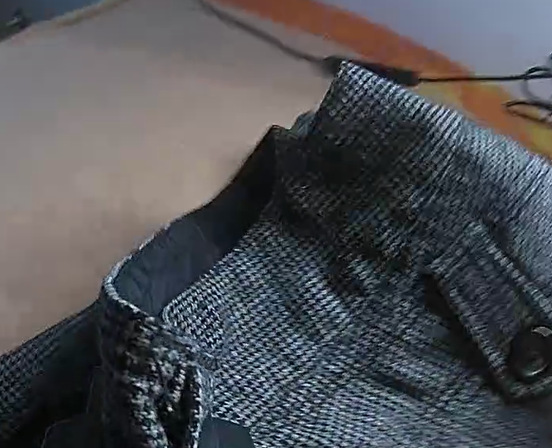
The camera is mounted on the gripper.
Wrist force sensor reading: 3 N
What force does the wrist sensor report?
3 N
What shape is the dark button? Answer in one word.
Round
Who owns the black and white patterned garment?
Can't tell from the photo.
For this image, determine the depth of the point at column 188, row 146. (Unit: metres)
0.224 meters
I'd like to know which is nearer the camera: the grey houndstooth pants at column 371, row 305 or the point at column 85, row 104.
The grey houndstooth pants at column 371, row 305
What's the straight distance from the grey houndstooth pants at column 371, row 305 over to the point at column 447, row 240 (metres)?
0.035 meters
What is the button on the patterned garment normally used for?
It is normally used to fasten parts of a garment together.
